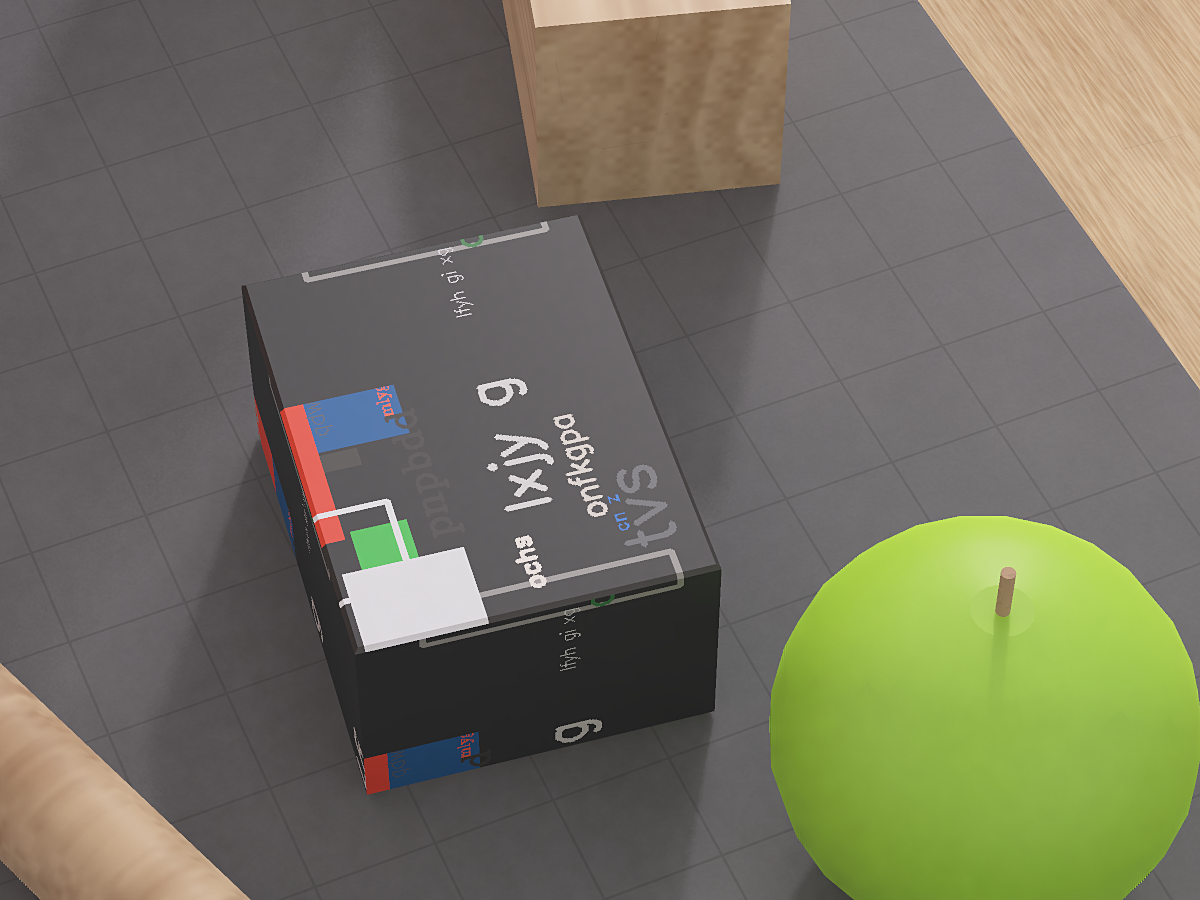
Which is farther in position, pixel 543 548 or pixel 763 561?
pixel 763 561

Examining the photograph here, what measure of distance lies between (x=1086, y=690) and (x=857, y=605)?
4.1 cm

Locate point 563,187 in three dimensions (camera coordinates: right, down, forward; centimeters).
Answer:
(-0.8, -5.4, 71.4)

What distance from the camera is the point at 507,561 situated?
602 millimetres

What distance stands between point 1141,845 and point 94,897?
17.6cm

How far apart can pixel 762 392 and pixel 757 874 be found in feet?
0.37

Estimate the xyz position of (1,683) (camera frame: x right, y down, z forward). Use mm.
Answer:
(-106, 41, 611)

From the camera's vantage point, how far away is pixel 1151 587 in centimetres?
65.5

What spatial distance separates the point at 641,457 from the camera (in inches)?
24.30

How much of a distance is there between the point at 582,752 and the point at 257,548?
78 mm

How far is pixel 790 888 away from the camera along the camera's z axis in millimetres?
612

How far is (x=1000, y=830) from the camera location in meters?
0.56

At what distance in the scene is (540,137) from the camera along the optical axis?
0.70 m

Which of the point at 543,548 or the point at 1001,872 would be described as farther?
the point at 543,548

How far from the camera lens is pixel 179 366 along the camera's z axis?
27.13 inches

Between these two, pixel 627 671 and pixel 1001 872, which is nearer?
pixel 1001 872

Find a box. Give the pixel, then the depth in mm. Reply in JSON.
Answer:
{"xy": [482, 502], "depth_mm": 611}

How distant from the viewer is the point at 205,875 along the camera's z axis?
23.06 inches
